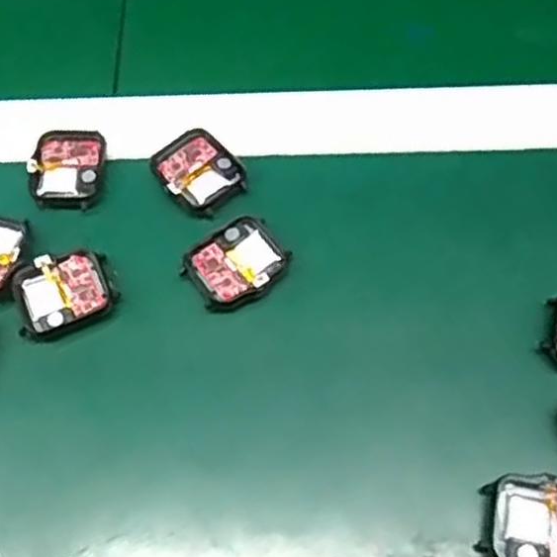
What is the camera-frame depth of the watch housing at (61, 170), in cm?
39.8
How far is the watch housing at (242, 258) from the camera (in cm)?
36.9
